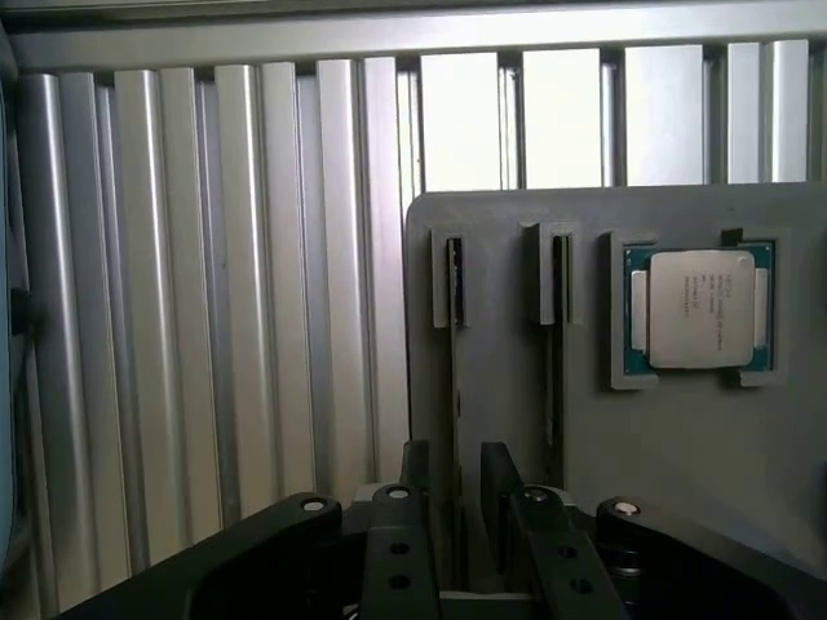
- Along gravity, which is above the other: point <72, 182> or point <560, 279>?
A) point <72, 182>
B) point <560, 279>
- B
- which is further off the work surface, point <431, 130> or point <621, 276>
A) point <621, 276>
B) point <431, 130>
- A
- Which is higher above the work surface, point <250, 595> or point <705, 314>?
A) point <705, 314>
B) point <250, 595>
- B
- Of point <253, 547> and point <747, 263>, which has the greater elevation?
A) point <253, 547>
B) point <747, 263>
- A
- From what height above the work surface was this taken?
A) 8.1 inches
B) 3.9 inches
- A
